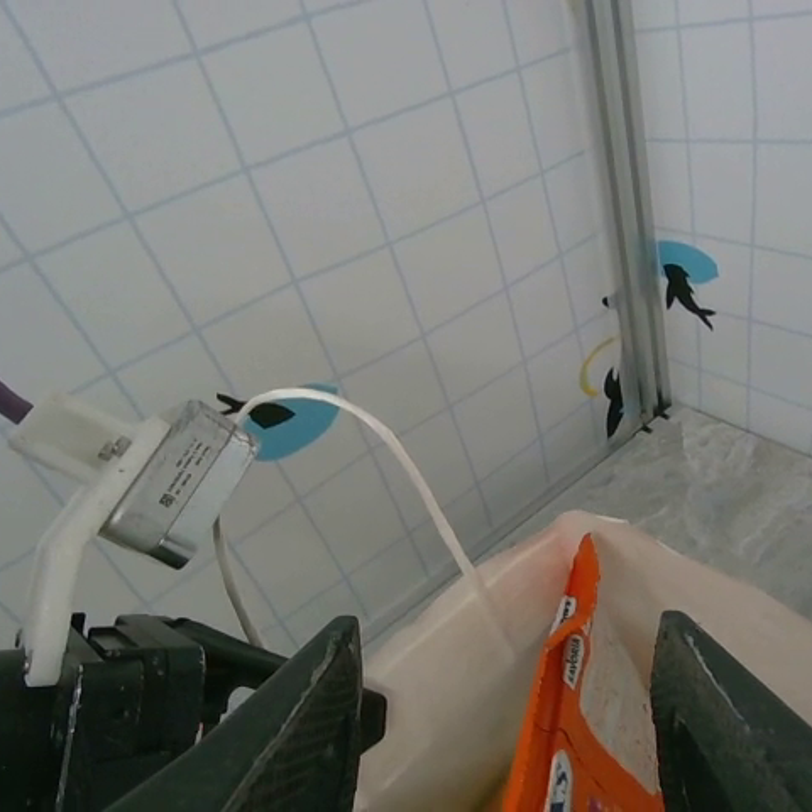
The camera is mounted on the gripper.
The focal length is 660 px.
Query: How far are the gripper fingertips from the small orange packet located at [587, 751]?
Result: ~15.9 centimeters
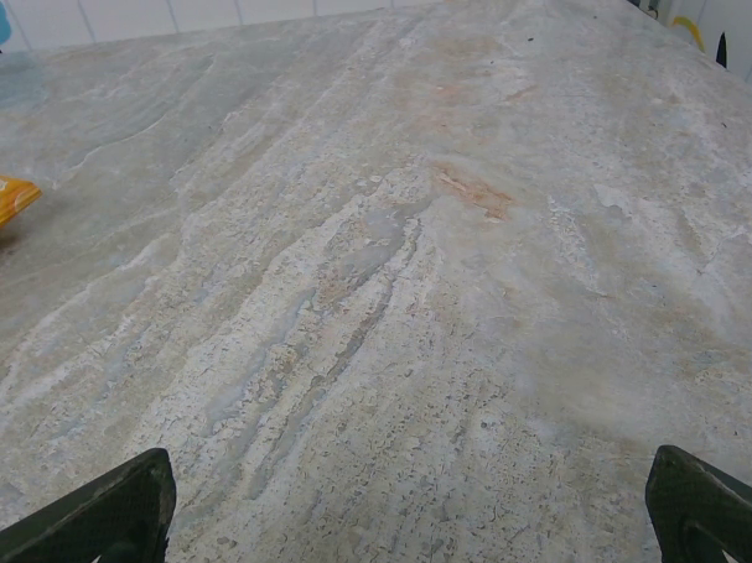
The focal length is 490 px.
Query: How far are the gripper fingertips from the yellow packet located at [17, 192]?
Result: ~23.2 centimeters
